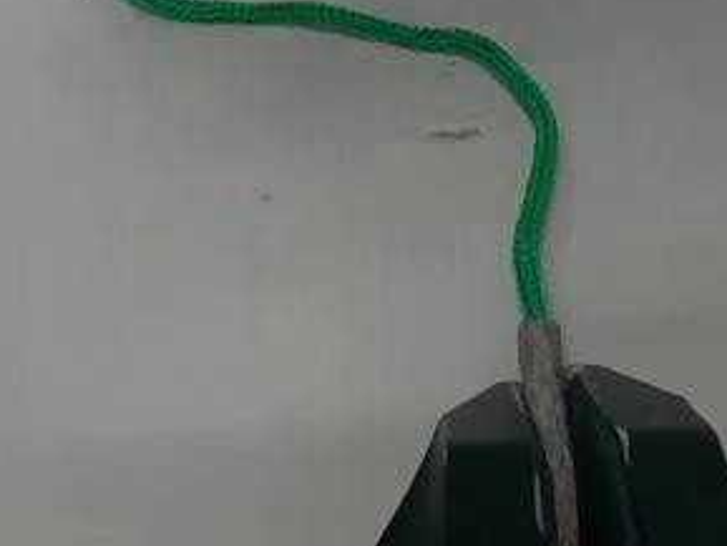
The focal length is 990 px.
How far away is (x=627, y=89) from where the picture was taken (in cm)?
12.6

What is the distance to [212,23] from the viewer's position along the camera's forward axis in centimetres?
13.9

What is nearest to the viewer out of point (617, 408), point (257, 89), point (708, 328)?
point (617, 408)

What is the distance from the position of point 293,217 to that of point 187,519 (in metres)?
0.038

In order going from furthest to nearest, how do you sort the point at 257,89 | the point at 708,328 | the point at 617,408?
the point at 257,89 > the point at 708,328 > the point at 617,408

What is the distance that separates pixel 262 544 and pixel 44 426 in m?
0.028

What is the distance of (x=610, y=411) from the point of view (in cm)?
8.2

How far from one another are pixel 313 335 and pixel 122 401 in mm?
22

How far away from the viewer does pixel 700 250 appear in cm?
11.2

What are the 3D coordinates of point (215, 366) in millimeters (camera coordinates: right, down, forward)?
(-16, 10, 110)

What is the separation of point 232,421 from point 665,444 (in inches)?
1.96

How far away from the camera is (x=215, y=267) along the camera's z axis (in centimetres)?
11.8

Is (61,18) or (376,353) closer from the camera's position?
(376,353)

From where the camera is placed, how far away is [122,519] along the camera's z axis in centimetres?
10.2

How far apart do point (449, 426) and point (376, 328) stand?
0.032 m

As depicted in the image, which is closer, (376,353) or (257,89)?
(376,353)

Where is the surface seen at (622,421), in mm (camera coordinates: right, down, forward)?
(21, 12, 79)

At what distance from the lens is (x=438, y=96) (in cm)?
12.8

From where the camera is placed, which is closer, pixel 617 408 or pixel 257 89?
pixel 617 408

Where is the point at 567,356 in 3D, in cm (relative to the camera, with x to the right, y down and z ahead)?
(2.2, 0.9, 10.6)

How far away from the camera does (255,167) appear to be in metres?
0.125

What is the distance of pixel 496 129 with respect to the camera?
0.124 metres

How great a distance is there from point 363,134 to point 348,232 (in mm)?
15
